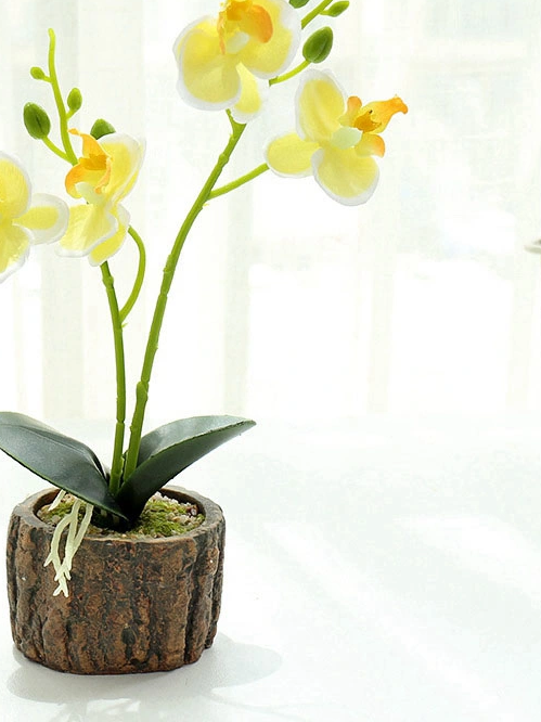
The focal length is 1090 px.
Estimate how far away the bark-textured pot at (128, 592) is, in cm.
57.6
